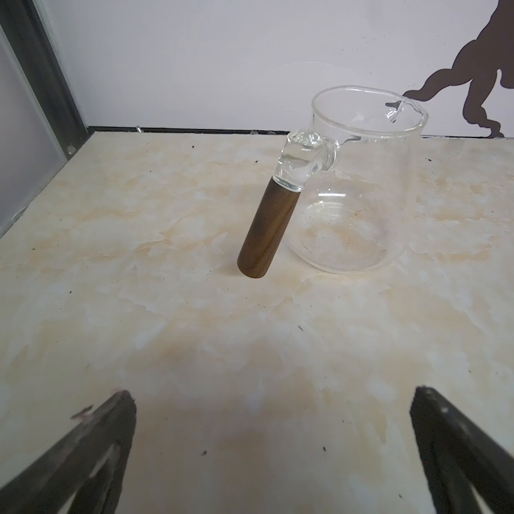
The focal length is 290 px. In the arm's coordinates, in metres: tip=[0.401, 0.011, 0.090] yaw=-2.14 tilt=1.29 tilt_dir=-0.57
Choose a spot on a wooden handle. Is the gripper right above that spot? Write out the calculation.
Wooden handle: at (279, 200)
Spot straight below the gripper: (267, 470)
Gap right in the picture ~ 0.007 m
Gap up in the picture ~ 0.106 m
Picture right, in the arm's axes = (cos(yaw), sin(yaw)) = (cos(-2.14), sin(-2.14)) = (-0.539, -0.842)
Picture up, in the arm's axes = (-sin(yaw), cos(yaw)) = (0.842, -0.539)
Move = gap right * picture right + gap up * picture up = 0.007 * (-0.539, -0.842) + 0.106 * (0.842, -0.539) = (0.085, -0.063) m
New position = tip + move = (0.401, 0.011) + (0.085, -0.063) = (0.486, -0.052) m
Distance to move = sqrt(0.085**2 + (-0.063)**2) = 0.106 m
Lined up (within 0.02 m)? 0.106 >= 0.02, so no
